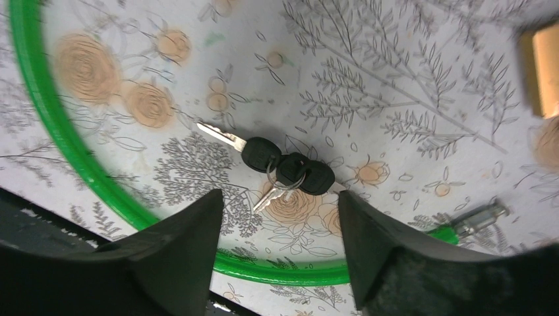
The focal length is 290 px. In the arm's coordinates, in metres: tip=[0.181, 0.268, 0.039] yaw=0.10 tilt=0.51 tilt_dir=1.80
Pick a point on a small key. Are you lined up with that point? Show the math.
Small key: pixel (261, 153)
Spot straight below the gripper: (284, 173)
Error right in the picture ≈ -0.015 m
Error up in the picture ≈ 0.014 m
Picture right, in the arm's axes = (cos(yaw), sin(yaw)) = (cos(0.10), sin(0.10)) = (0.995, 0.100)
Picture up, in the arm's axes = (-sin(yaw), cos(yaw)) = (-0.100, 0.995)
Move = error right × picture right + error up × picture up = -0.015 × (0.995, 0.100) + 0.014 × (-0.100, 0.995) = (-0.016, 0.012) m
New position = tip + move = (0.181, 0.268) + (-0.016, 0.012) = (0.165, 0.280) m
Distance to move = √((-0.016)² + 0.012²) = 0.02000 m
Lined up (within 0.02 m)? 0.02000 ≥ 0.02, so no
